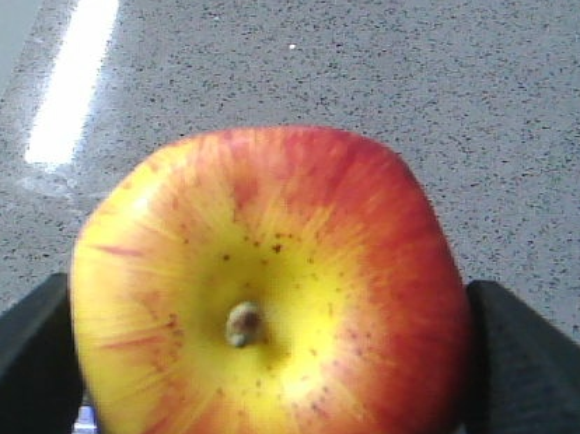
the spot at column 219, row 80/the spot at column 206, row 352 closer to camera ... The spot at column 206, row 352.
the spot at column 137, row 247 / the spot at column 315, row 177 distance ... 0.029 m.
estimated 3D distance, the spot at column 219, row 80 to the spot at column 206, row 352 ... 0.357 m.
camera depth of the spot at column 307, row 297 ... 0.105 m.
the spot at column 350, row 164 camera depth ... 0.108 m.
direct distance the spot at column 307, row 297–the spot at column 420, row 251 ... 0.019 m.
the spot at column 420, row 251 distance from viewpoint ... 0.106 m.
